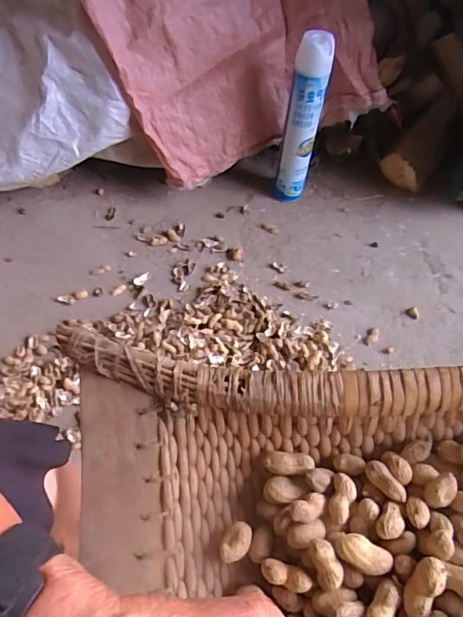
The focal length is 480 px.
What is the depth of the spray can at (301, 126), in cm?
97.7
